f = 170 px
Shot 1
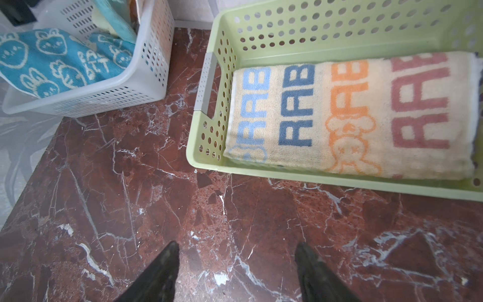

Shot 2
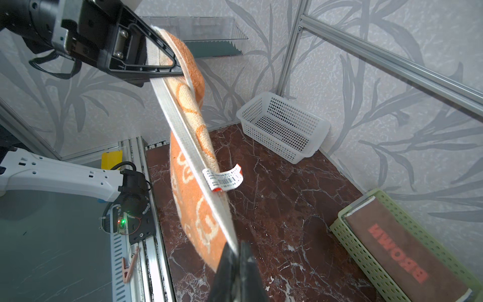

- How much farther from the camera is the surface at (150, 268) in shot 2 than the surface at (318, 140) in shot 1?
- 9.5 in
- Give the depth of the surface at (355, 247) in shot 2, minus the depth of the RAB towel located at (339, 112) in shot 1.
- 10.7 in
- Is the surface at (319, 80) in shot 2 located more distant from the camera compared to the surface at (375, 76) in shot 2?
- yes
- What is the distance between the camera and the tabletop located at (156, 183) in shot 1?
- 12.0 in
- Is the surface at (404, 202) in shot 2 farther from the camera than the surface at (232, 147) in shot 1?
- yes
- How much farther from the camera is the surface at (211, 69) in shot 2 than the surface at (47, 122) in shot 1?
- 8.4 in
